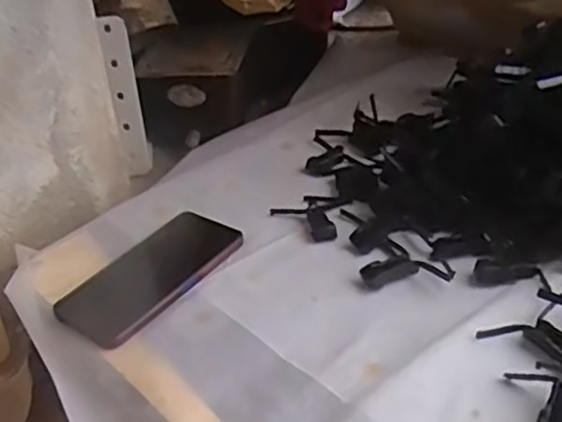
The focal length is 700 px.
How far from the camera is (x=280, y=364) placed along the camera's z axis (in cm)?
50.7

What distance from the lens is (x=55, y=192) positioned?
28.69 inches

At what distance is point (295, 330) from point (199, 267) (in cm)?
10.9

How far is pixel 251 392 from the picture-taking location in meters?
0.484

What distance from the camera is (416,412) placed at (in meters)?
0.453

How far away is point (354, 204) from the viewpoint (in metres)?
0.658

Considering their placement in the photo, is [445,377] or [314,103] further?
[314,103]

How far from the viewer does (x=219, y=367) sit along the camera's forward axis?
0.506 meters

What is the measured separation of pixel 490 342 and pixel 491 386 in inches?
1.34

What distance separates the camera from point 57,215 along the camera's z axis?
74.2cm

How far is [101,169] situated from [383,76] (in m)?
0.371

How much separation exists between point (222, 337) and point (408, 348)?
138 millimetres

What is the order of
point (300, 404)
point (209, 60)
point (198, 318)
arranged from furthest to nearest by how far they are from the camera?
point (209, 60) > point (198, 318) > point (300, 404)

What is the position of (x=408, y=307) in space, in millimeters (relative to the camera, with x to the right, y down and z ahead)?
(98, 74, 544)

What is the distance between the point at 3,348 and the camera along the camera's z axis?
2.325 ft

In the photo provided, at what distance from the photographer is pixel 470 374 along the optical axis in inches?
18.85

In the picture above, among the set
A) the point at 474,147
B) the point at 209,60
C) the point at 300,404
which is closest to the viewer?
the point at 300,404

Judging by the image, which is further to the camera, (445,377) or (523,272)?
(523,272)

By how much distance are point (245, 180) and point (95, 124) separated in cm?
16.7

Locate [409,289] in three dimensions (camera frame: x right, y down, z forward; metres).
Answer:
(0.102, 0.062, 0.559)

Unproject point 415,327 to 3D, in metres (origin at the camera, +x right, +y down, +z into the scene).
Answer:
(0.100, 0.087, 0.528)

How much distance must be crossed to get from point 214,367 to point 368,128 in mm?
354

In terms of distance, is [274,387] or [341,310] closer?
[274,387]
